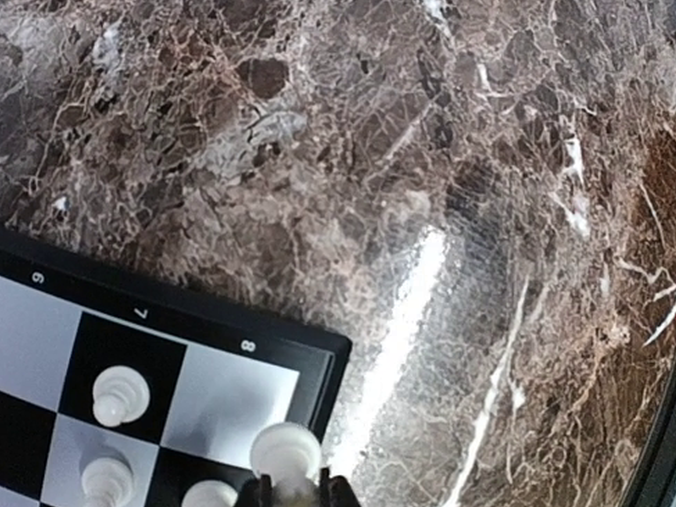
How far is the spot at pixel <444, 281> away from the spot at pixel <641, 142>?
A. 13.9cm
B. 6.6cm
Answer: A. 13.9cm
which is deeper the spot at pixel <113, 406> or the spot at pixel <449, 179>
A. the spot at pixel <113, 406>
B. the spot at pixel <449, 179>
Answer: B. the spot at pixel <449, 179>
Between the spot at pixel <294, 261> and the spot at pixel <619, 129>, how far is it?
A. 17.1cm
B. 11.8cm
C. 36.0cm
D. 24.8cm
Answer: A. 17.1cm
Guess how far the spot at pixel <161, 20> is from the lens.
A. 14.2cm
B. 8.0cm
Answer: A. 14.2cm
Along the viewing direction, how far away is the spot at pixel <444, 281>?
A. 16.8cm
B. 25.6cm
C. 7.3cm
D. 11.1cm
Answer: A. 16.8cm
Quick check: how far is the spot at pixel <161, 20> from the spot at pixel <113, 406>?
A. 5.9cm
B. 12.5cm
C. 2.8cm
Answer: B. 12.5cm
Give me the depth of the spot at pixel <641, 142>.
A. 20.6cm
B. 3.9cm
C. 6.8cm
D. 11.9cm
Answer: A. 20.6cm
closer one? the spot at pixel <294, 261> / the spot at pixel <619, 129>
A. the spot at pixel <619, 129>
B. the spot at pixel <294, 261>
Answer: B. the spot at pixel <294, 261>
